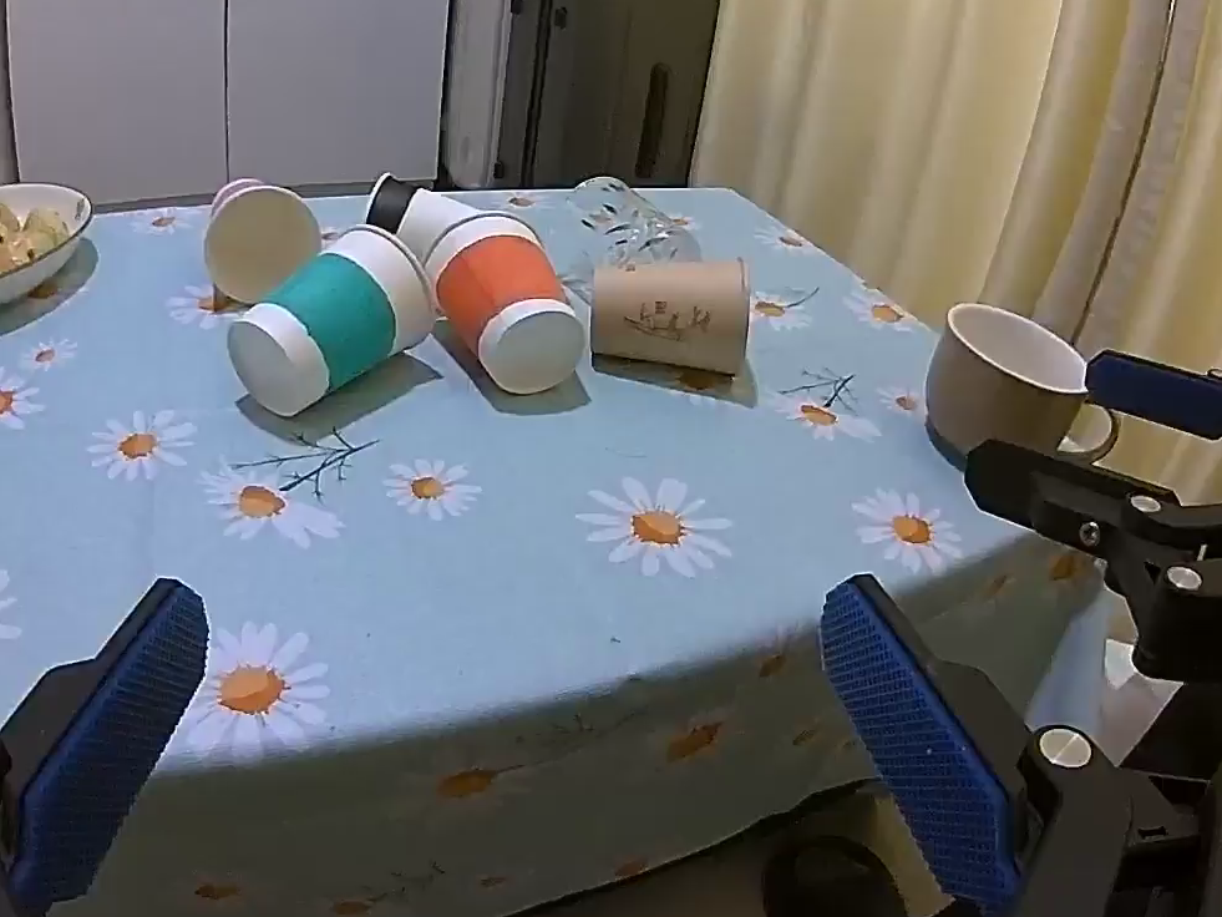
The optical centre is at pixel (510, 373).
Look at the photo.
Assuming the axes x right, y down, z forward, what is the location of the beige mug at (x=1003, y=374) in centimetres relative to the camera? (25.5, 0.1, 35.0)
